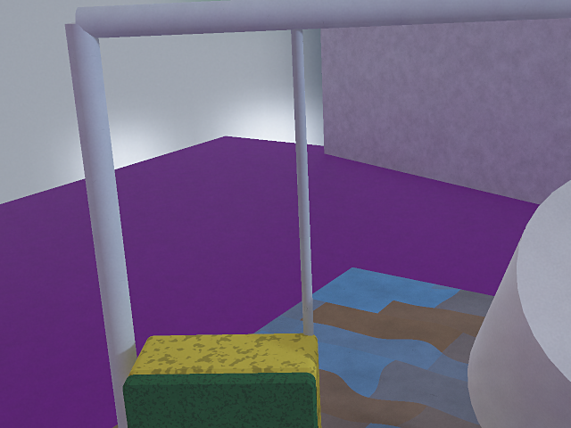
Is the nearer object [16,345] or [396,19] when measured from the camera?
[396,19]

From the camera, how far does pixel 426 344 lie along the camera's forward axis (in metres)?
0.745

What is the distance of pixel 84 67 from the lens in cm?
23.6

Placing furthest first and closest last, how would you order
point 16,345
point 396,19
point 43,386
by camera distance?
point 16,345
point 43,386
point 396,19

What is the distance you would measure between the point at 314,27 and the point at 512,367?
0.424 feet

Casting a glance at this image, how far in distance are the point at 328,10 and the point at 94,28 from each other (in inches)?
2.94

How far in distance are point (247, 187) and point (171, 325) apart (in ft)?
6.522

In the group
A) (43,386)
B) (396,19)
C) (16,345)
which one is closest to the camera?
(396,19)

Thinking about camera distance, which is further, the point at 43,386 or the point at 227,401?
the point at 43,386

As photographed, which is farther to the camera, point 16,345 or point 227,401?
point 16,345

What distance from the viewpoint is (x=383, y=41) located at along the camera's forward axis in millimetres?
4833

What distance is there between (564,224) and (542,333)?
0.038 meters

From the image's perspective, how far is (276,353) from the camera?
25.3cm

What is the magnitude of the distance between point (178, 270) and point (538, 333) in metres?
3.266

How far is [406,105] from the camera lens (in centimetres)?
479.2

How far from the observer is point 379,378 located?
0.686m

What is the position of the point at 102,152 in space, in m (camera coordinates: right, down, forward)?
(-0.062, -0.021, 0.245)

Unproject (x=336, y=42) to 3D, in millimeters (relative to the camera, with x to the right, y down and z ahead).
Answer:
(366, -1226, 5198)

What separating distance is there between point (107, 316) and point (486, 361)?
142 mm

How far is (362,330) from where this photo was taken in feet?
2.563

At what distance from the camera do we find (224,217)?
417.6 centimetres

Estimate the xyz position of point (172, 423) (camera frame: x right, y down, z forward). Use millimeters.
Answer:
(-38, 70, 243)

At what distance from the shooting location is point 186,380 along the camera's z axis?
0.239 metres
